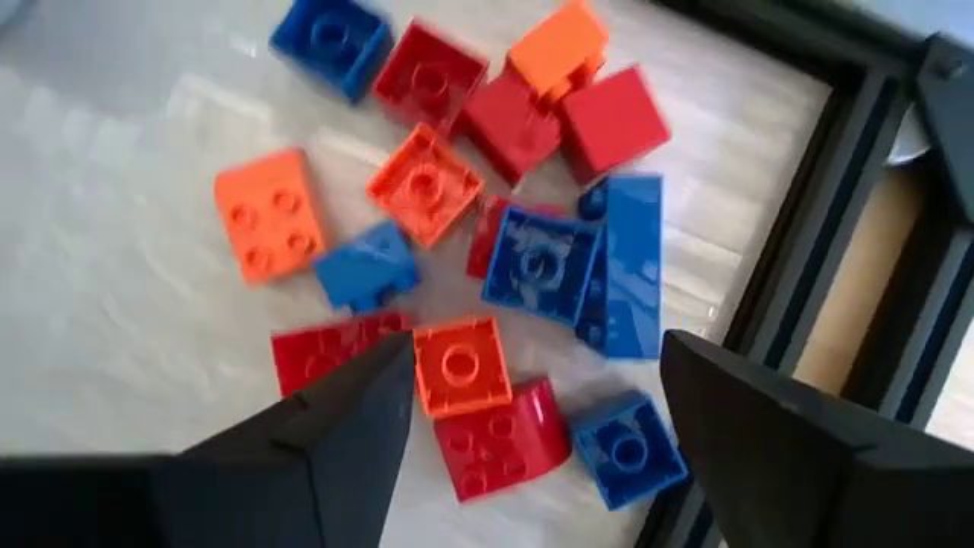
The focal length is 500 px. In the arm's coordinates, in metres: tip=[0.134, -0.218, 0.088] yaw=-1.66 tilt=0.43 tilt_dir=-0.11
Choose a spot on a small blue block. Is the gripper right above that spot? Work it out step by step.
Small blue block: pixel (624, 443)
Spot straight below the gripper: (512, 335)
Offset right in the image ~ 0.040 m
Offset up in the image ~ -0.039 m
Image right, in the arm's axes = (cos(yaw), sin(yaw)) = (cos(-1.66), sin(-1.66)) = (-0.089, -0.996)
Image up, in the arm's axes = (-sin(yaw), cos(yaw)) = (0.996, -0.089)
Move = offset right * image right + offset up * image up = 0.040 * (-0.089, -0.996) + (-0.039) * (0.996, -0.089) = (-0.042, -0.036) m
Goal = tip + move = (0.134, -0.218) + (-0.042, -0.036) = (0.092, -0.254) m
Length of the move = sqrt((-0.042)**2 + (-0.036)**2) = 0.055 m
Lined up (within 0.02 m)? 0.055 >= 0.02, so no
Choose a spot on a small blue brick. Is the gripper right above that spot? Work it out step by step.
Small blue brick: pixel (539, 273)
Spot straight below the gripper: (512, 335)
Offset right in the image ~ 0.008 m
Offset up in the image ~ 0.023 m
Image right, in the arm's axes = (cos(yaw), sin(yaw)) = (cos(-1.66), sin(-1.66)) = (-0.089, -0.996)
Image up, in the arm's axes = (-sin(yaw), cos(yaw)) = (0.996, -0.089)
Move = offset right * image right + offset up * image up = 0.008 * (-0.089, -0.996) + 0.023 * (0.996, -0.089) = (0.022, -0.010) m
Goal = tip + move = (0.134, -0.218) + (0.022, -0.010) = (0.156, -0.228) m
Length of the move = sqrt(0.022**2 + (-0.010)**2) = 0.024 m
Lined up (within 0.02 m)? 0.024 >= 0.02, so no
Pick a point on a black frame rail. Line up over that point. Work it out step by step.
Black frame rail: pixel (888, 70)
Spot straight below the gripper: (512, 335)
Offset right in the image ~ 0.144 m
Offset up in the image ~ 0.101 m
Image right, in the arm's axes = (cos(yaw), sin(yaw)) = (cos(-1.66), sin(-1.66)) = (-0.089, -0.996)
Image up, in the arm's axes = (-sin(yaw), cos(yaw)) = (0.996, -0.089)
Move = offset right * image right + offset up * image up = 0.144 * (-0.089, -0.996) + 0.101 * (0.996, -0.089) = (0.088, -0.152) m
Goal = tip + move = (0.134, -0.218) + (0.088, -0.152) = (0.222, -0.370) m
Length of the move = sqrt(0.088**2 + (-0.152)**2) = 0.176 m
Lined up to begin with (within 0.02 m)? 0.176 >= 0.02, so no
